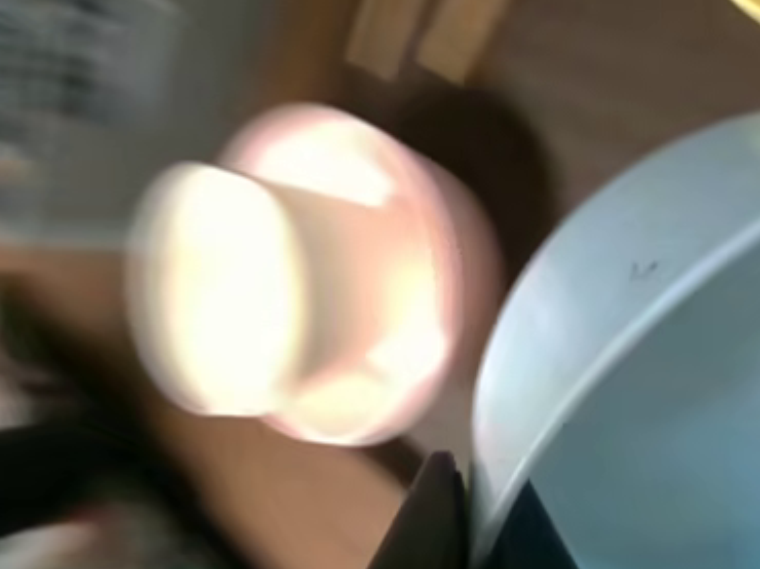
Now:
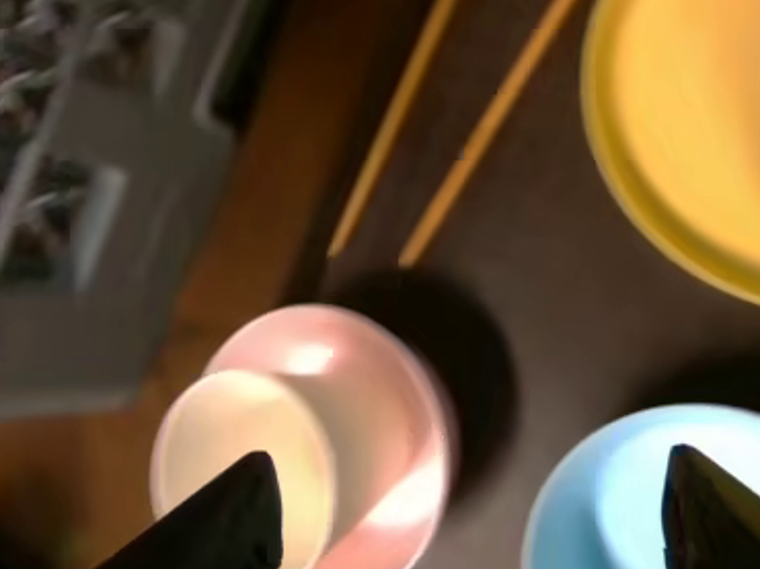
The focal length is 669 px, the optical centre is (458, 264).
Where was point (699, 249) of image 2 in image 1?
out of view
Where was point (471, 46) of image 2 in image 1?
out of view
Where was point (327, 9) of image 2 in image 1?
out of view
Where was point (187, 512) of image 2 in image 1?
on the gripper
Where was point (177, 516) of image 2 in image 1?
on the gripper
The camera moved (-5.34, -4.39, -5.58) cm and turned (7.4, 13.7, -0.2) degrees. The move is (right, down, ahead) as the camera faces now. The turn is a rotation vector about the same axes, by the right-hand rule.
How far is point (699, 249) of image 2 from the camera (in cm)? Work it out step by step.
Same point in image 1: out of view, so can't triangulate
Depth by eye ≈ 25.9 cm
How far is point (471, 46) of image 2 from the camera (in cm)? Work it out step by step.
Same point in image 1: out of view, so can't triangulate
Depth by eye ≈ 30.5 cm
